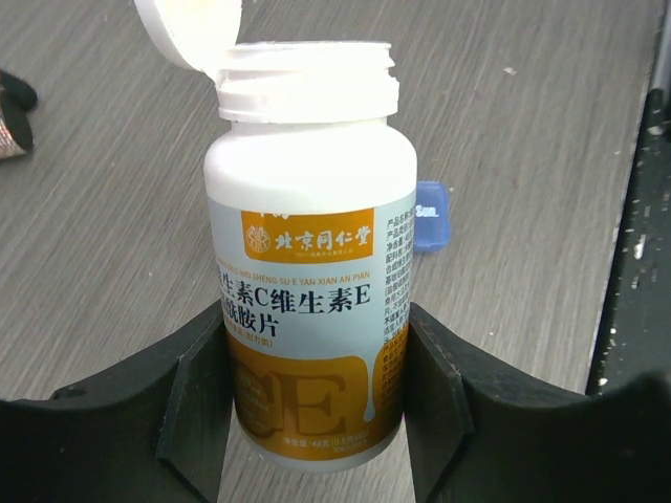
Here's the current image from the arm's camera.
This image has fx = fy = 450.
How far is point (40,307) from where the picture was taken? ~24.5 centimetres.
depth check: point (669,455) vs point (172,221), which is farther Point (172,221).
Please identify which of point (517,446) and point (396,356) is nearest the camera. Point (517,446).
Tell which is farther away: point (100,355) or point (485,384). Point (100,355).
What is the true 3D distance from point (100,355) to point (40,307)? ~4.5 centimetres.
